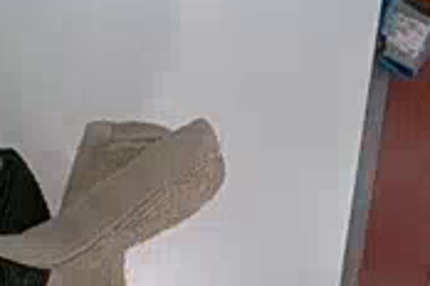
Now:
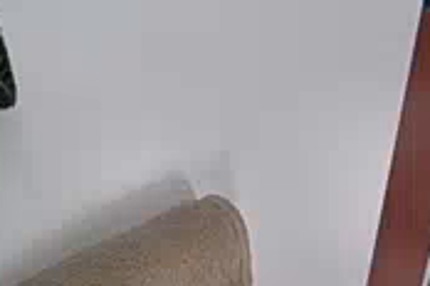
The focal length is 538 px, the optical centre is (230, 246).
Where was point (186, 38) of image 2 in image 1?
[124, 261]
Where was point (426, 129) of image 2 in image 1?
[416, 187]
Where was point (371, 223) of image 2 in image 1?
out of view
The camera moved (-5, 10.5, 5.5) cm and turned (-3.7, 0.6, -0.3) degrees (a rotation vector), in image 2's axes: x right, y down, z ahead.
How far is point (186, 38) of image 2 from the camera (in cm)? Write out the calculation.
Same point in image 1: (124, 261)
Lens distortion: small
With the camera's turn undone = (124, 261) rotated by (3.7, -0.6, 0.3) degrees = (118, 226)
Shift in y = 226 - 38 = 188 px
Pixels from centre = 226 - 246 = -20 px
Depth = (focal length × move down - pixels from centre × move ahead) / shift = (538 × 10.5 - (-20) × 5.5) / 188 = (5649 - (-110)) / 188 = 5759 / 188 = 30.6 cm
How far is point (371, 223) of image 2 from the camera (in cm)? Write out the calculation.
Same point in image 1: out of view, so can't triangulate
Depth by eye ≈ 55.3 cm
